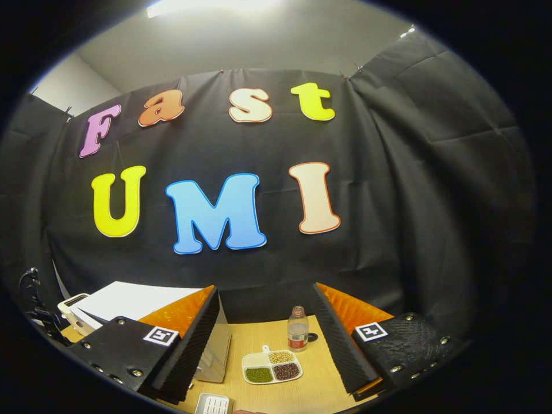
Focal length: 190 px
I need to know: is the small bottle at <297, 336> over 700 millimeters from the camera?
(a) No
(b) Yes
a
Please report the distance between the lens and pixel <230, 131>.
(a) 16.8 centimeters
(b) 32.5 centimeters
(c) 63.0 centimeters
c
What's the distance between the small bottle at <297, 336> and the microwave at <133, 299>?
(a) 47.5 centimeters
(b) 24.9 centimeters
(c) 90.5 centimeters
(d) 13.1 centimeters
a
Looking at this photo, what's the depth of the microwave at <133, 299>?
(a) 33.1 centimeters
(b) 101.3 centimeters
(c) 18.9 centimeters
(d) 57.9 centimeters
a
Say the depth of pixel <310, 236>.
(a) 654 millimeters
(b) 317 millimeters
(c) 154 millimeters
a
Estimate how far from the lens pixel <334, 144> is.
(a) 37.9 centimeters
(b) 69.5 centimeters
b
